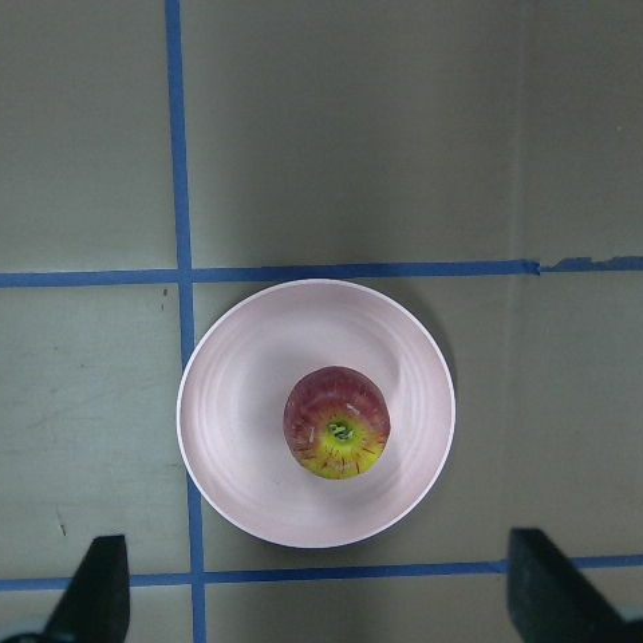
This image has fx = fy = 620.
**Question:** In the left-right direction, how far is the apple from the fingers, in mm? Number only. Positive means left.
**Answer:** -34

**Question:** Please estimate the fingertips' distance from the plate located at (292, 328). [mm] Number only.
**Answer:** 299

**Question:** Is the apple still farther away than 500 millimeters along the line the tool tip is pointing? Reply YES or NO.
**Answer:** NO

